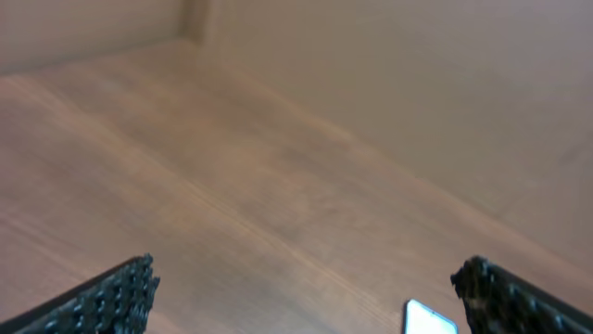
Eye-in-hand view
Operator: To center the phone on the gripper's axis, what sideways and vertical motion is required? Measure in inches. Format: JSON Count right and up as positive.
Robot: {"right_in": 7, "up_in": -11}
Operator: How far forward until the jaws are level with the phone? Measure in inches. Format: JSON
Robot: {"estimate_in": 8}
